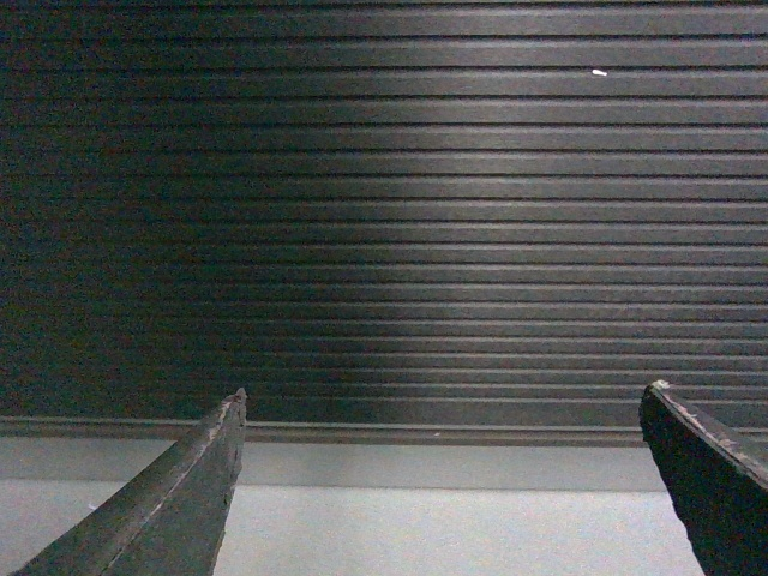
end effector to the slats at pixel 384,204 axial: 36.0 cm.
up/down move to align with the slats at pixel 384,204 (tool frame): Down: 8.1 cm.
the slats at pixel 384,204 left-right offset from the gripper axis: Left: 2.5 cm.
